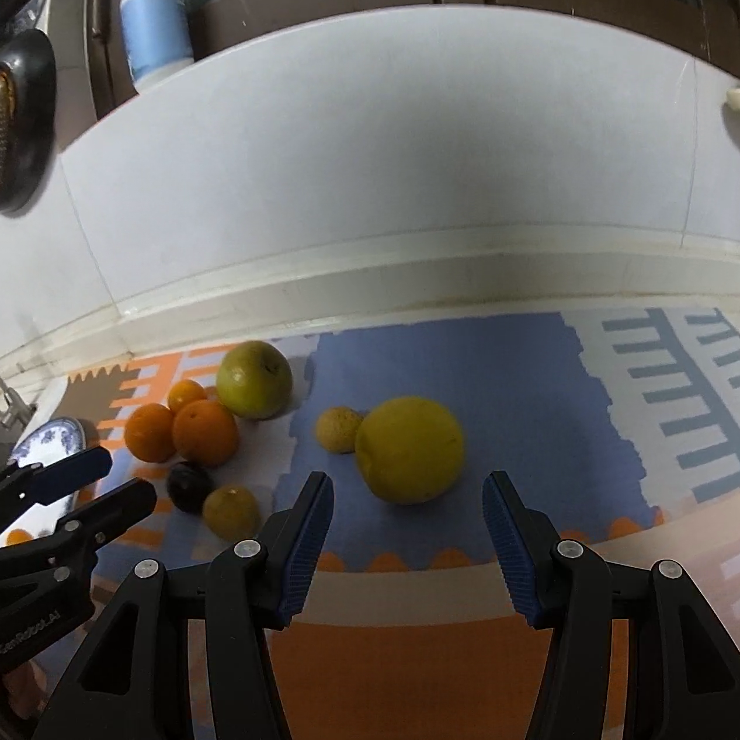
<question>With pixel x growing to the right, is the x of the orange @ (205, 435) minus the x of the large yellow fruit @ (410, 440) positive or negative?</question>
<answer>negative</answer>
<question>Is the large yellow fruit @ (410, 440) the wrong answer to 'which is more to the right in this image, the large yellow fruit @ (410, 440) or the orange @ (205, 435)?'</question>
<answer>no</answer>
